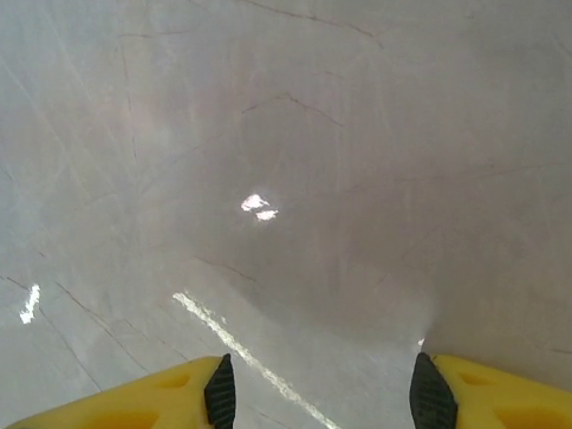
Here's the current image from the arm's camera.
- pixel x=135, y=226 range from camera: 118 millimetres
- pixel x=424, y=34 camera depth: 72 millimetres
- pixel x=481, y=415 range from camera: 64 millimetres
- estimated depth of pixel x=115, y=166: 115 millimetres
